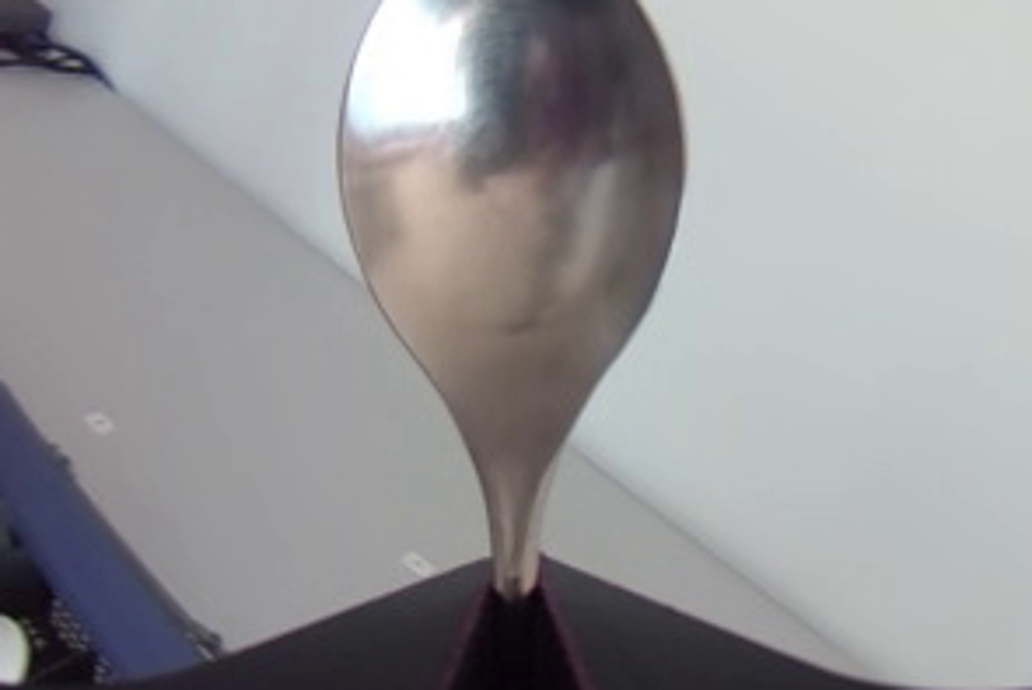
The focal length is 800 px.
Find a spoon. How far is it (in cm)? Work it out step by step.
Pixel: (512, 159)
Opposite edges: (382, 309), (681, 190)
Size in the image = √((681 - 382)² + (309 - 190)²) = 322 px
True size ≈ 3.7 cm
Depth = focal length × true size / size in the image = 800 × 3.7 / 322 = 9.2 cm
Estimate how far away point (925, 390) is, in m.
0.63
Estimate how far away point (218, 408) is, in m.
0.55
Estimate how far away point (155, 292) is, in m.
0.62
